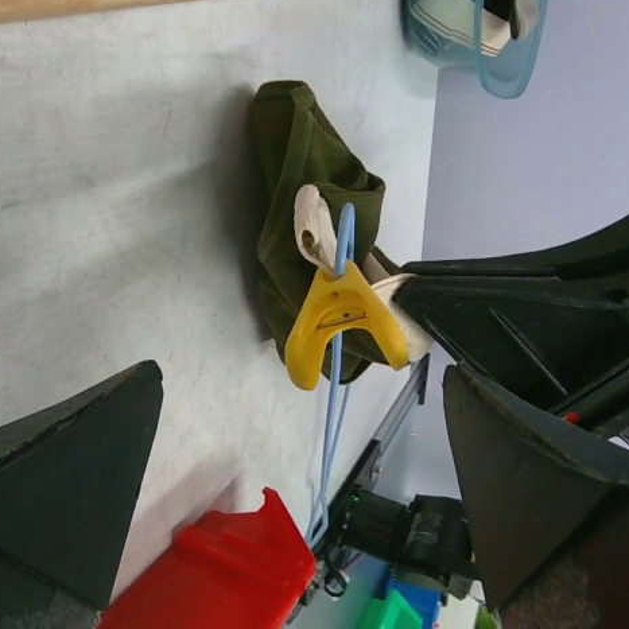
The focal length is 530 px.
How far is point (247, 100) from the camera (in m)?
0.27
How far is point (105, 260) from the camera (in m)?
0.21
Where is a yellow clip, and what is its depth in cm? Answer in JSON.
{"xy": [341, 305], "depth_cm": 17.2}
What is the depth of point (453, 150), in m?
0.67
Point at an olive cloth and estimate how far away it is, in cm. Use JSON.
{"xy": [302, 151], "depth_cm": 23.1}
